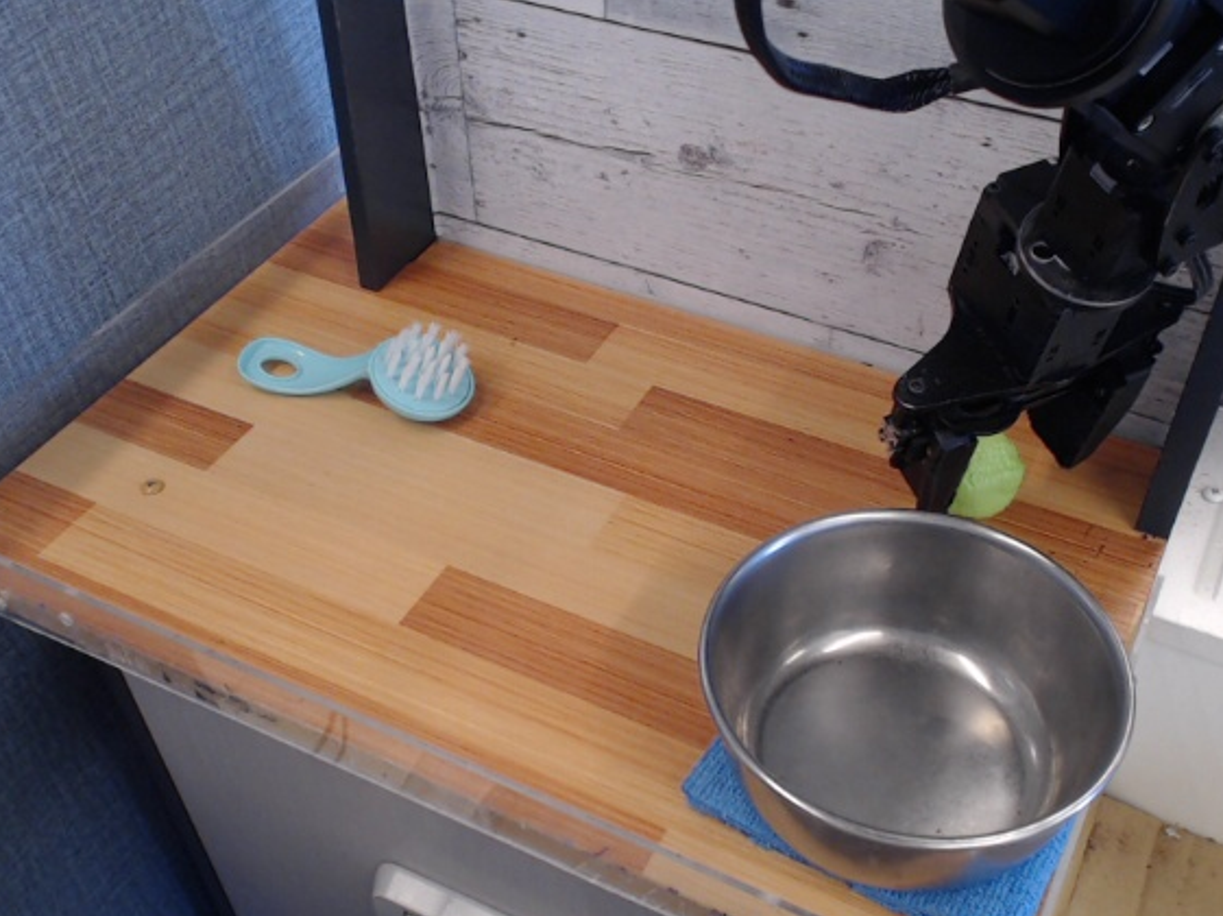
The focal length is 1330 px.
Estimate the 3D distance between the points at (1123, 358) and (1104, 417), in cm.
2.1
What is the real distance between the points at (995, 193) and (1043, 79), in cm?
13.5
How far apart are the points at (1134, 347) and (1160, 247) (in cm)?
8.9
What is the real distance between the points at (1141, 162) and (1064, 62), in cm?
10.4
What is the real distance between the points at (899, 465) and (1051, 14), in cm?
23.5
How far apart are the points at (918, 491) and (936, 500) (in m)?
0.02
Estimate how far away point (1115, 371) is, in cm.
43.3
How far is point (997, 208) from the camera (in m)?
0.39
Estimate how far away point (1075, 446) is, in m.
0.46
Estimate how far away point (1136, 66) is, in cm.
25.4
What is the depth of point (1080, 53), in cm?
25.1
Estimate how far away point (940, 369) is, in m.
0.41
